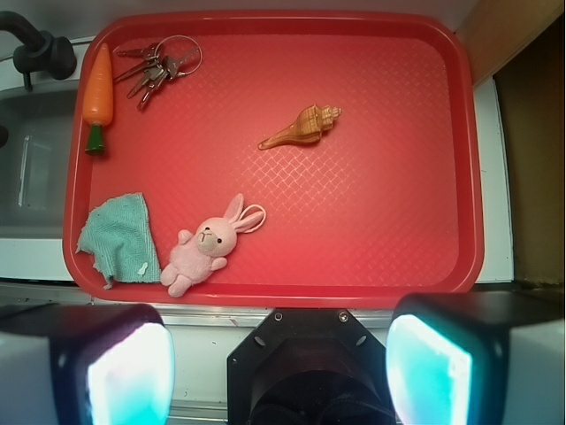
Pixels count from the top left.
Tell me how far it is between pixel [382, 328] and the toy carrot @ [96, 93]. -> approximately 376 mm
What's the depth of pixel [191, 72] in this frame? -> approximately 312 mm
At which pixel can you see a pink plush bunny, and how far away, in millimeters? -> [207, 245], 259 mm
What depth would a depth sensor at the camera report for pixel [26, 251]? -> approximately 313 mm
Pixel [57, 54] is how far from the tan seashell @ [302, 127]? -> approximately 286 mm
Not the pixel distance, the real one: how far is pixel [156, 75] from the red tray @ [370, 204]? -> approximately 264 mm
